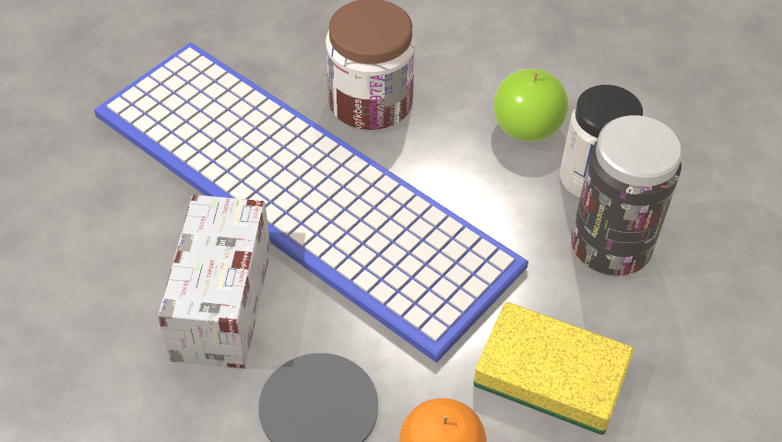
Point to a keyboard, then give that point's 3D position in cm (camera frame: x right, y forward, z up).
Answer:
(318, 198), at (-6.7, 99.4, 2.1)

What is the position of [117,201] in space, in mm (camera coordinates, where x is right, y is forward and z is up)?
(-256, 1010, 19)

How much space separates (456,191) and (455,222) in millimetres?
54

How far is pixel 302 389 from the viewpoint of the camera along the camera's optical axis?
88.5 cm

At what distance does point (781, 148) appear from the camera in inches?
41.91

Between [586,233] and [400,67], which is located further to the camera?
[400,67]

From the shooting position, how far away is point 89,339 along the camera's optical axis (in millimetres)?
917

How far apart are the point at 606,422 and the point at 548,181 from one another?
10.57 inches

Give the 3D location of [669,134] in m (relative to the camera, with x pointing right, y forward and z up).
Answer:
(0.228, 0.885, 0.071)

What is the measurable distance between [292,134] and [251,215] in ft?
0.507

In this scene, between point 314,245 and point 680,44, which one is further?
point 680,44

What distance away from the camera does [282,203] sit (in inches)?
38.96

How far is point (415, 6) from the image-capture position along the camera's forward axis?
3.894 feet

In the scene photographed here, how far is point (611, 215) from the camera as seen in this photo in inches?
35.38

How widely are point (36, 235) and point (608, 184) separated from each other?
0.512 meters

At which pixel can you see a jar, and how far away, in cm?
(370, 63), 100.1 cm

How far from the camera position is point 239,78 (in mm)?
1094

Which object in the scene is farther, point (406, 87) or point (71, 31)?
point (71, 31)

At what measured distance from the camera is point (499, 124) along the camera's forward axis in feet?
3.445
